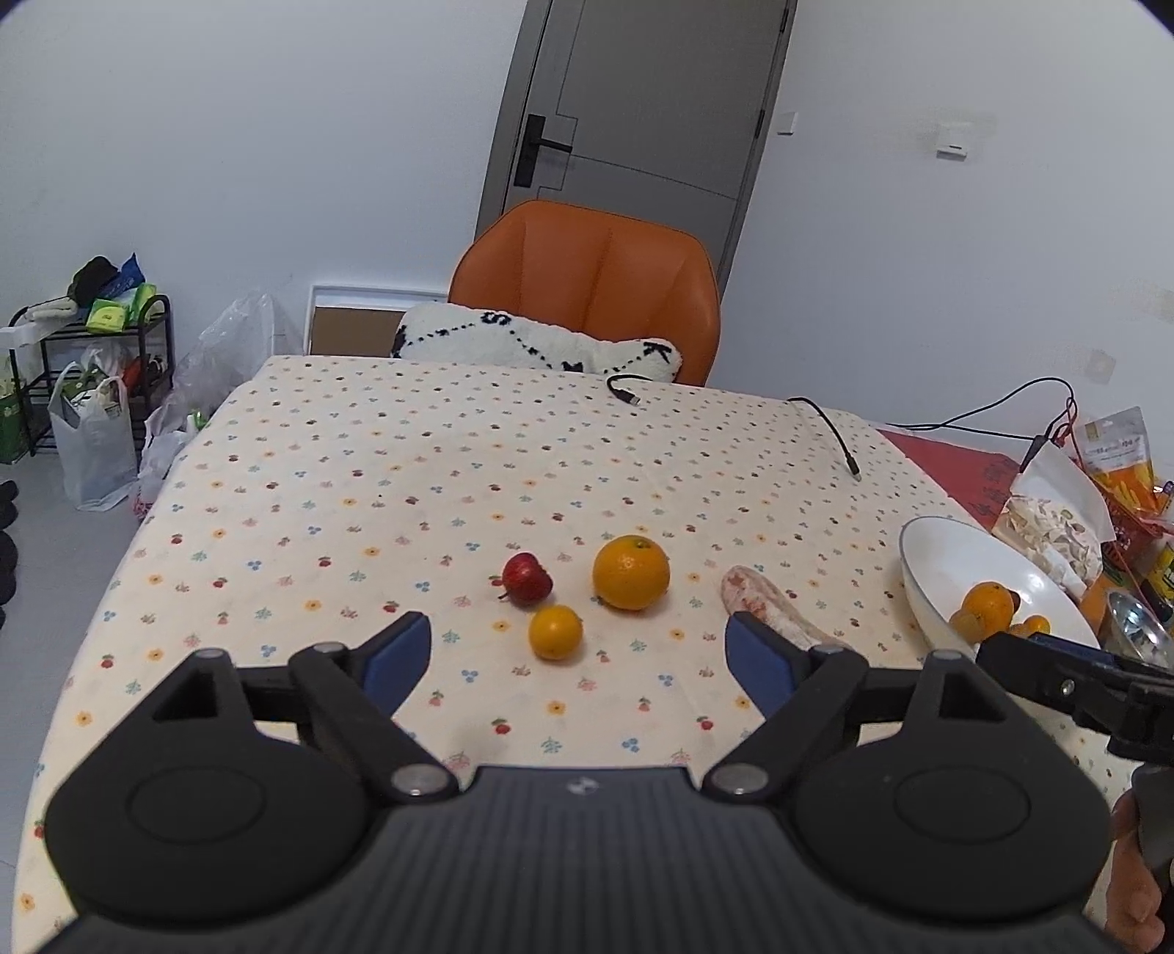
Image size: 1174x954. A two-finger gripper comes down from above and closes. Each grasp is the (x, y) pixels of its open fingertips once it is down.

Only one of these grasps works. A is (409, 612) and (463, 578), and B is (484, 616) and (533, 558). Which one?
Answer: B

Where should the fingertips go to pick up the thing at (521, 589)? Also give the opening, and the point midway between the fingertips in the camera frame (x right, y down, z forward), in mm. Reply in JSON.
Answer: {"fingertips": [[491, 580], [559, 603]], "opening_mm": 36, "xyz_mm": [-28, 50, 265]}

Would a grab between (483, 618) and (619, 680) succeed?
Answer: Yes

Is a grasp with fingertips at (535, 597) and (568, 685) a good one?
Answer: No

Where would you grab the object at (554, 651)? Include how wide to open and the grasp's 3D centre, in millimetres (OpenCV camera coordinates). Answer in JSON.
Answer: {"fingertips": [[503, 630], [601, 656]], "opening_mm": 46, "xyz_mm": [-14, 69, 240]}

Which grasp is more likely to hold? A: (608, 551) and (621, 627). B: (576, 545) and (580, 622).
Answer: A

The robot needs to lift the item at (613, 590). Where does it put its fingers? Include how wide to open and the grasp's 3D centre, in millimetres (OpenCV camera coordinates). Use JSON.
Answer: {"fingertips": [[561, 566], [693, 607]], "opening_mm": 72, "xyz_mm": [23, 50, 280]}

